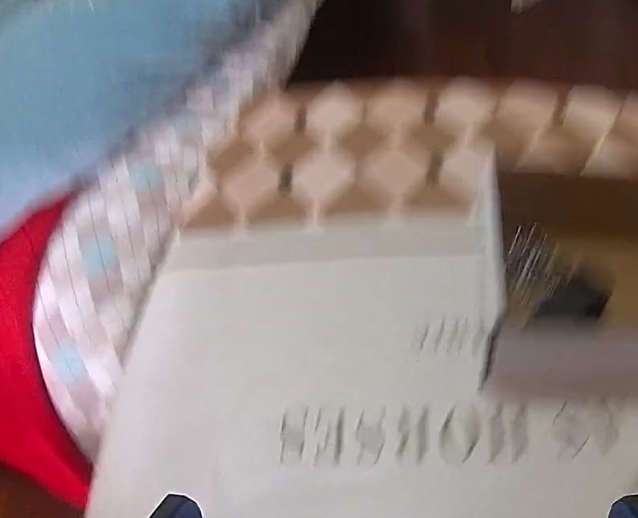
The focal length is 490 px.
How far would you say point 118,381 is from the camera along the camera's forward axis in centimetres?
33.6

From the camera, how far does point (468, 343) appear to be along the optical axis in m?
0.284

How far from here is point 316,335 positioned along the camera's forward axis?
1.019 feet

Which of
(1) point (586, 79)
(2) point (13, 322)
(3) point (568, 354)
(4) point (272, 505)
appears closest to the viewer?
(3) point (568, 354)

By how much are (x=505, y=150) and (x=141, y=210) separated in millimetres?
308

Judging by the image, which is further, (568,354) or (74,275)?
(74,275)

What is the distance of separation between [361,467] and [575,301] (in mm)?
147

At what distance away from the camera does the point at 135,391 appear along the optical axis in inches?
12.46

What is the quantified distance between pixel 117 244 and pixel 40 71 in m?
0.177

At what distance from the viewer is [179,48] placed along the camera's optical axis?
0.449 meters

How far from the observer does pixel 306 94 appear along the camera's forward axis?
0.487 meters

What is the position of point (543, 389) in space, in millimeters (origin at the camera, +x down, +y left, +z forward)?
(73, -129, 254)

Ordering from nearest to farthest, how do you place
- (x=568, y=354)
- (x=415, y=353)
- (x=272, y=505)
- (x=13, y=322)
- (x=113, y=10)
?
(x=568, y=354)
(x=272, y=505)
(x=415, y=353)
(x=13, y=322)
(x=113, y=10)

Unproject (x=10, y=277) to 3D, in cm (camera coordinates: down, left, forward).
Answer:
(0.2, 24.9, 34.0)

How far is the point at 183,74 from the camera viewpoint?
18.70 inches

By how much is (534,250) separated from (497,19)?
1.440 meters

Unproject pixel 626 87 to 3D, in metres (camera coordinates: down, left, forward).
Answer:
(-0.524, -0.813, 1.122)

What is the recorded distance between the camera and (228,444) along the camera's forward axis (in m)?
0.277

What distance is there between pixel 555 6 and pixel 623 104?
4.686 ft

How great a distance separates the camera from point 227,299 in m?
0.345

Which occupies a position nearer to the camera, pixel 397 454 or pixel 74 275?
pixel 397 454

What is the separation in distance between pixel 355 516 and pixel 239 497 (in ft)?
0.227
